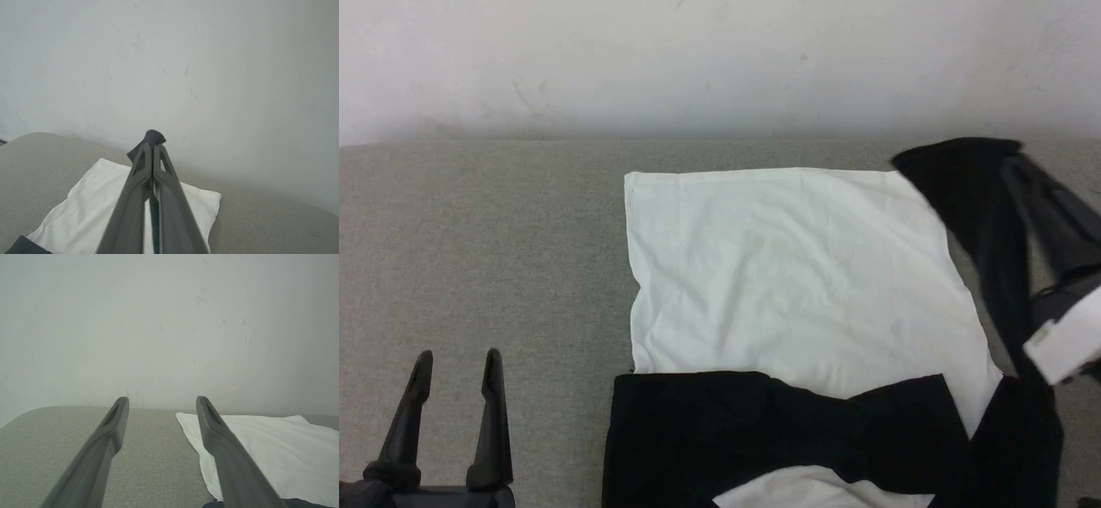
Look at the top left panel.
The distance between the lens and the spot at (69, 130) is 78.1 centimeters.
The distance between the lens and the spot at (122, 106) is 58.9 centimeters.
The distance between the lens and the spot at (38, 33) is 55.3 centimeters.
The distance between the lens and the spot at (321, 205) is 52.5 centimeters.
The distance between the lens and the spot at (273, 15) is 35.2 centimeters.
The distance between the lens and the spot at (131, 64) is 49.9 centimeters.
